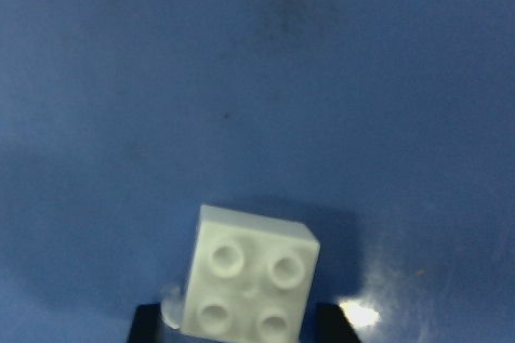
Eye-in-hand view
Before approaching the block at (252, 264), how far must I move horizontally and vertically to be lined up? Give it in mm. 1 to the right / 29 up
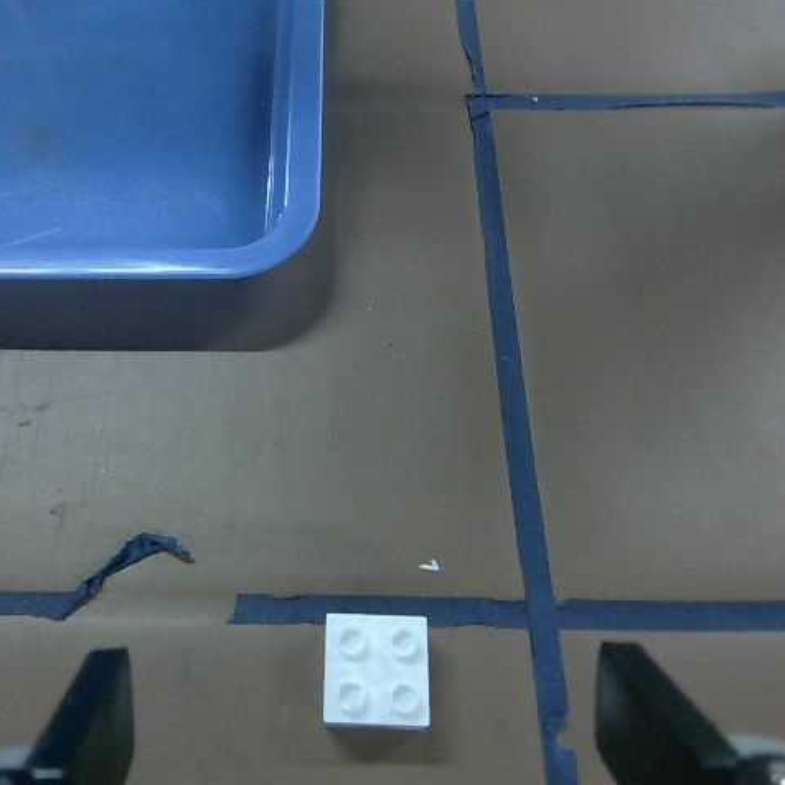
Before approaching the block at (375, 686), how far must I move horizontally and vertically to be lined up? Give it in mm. 9 to the right / 37 down
